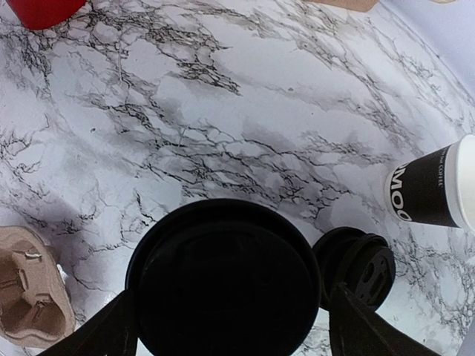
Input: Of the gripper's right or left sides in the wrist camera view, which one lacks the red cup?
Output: Right.
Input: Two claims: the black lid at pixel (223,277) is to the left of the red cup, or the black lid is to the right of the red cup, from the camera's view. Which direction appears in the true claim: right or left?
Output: Right.
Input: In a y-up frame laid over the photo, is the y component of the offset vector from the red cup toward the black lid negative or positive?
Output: Negative.
